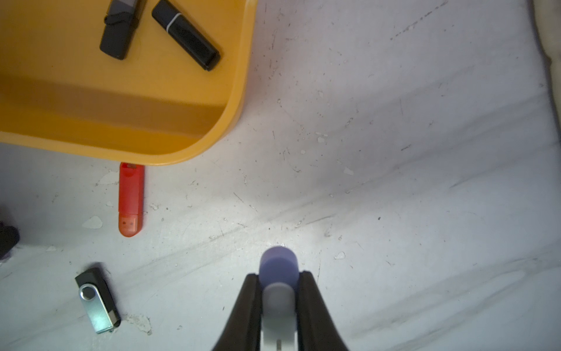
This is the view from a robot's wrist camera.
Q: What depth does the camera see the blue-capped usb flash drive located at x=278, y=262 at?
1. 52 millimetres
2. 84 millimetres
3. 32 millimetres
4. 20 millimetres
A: 2
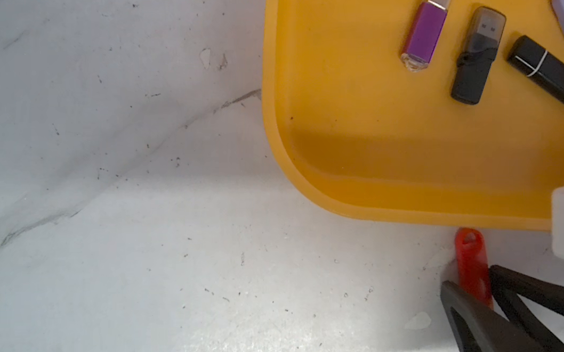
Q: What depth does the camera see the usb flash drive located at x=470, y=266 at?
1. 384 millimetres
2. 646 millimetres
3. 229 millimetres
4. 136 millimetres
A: 3
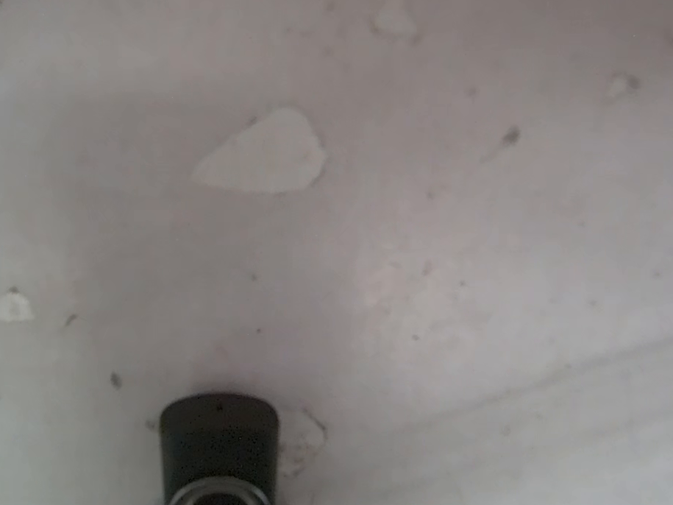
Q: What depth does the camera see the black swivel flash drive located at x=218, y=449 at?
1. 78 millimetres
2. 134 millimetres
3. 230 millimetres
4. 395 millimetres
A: 1
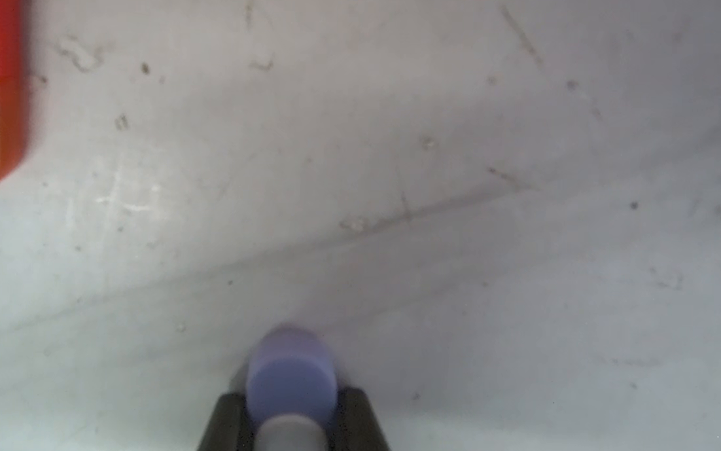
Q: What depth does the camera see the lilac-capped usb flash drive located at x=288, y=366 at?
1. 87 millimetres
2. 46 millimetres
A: 1
